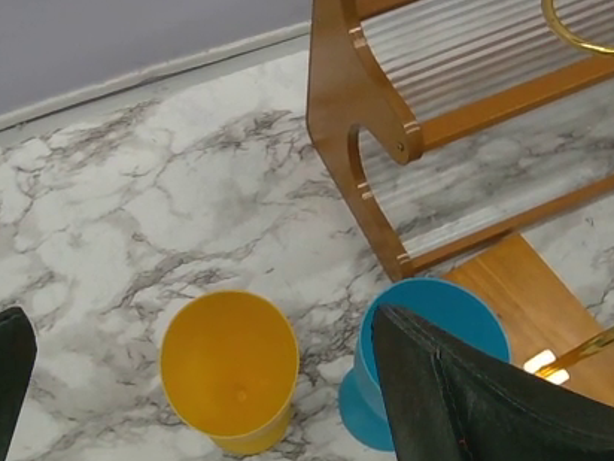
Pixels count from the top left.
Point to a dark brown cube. I can't answer that: there isn't a dark brown cube in the photo.
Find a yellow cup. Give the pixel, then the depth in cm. (228, 370), 39.1 cm
